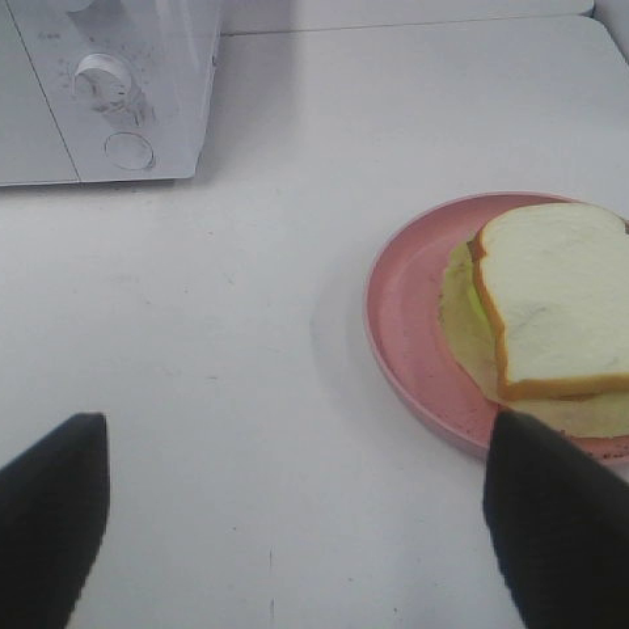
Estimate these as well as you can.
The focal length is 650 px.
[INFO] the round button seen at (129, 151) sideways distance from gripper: left 120 millimeters
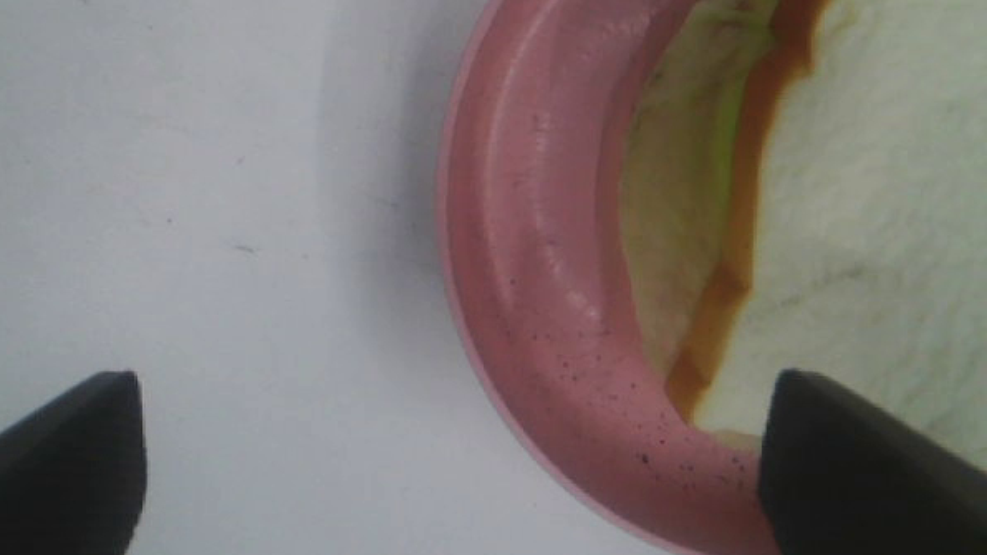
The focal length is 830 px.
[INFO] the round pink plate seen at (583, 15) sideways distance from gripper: right 39 millimeters
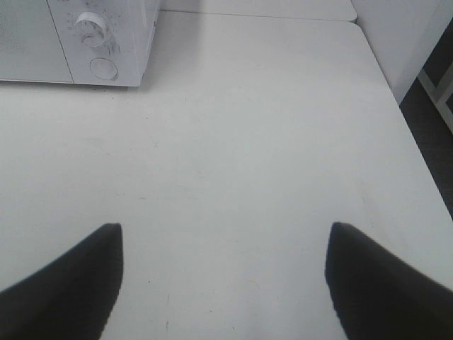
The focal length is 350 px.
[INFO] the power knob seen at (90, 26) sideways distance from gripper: left 152 millimeters
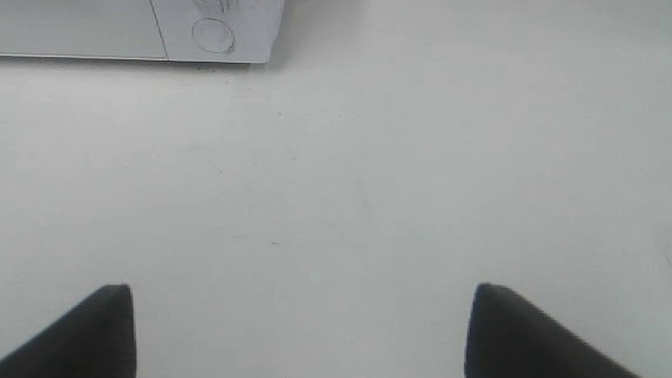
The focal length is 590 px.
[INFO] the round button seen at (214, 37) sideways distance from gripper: left 64 millimeters
